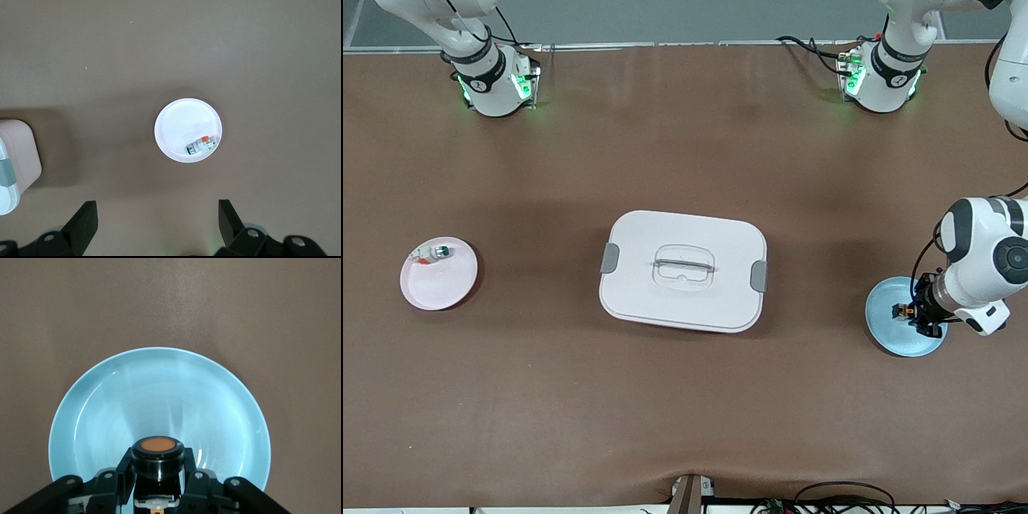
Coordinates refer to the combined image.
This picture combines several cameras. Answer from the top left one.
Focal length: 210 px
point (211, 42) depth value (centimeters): 51
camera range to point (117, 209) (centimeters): 67
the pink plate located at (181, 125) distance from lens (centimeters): 57
